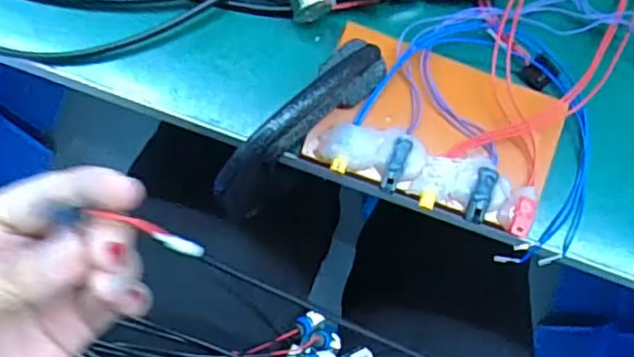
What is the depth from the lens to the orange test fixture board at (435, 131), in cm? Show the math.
Edges: (337, 47), (562, 125)
Actual size parallel to the image plane ≈ 11.4 cm
Apparent size = sqrt((562 - 337)^2 + (125 - 47)^2) = 238 px
Focal length ≈ 600 px
Depth = focal length * actual size / apparent size = 600 * 11.4 / 238 = 28.7 cm
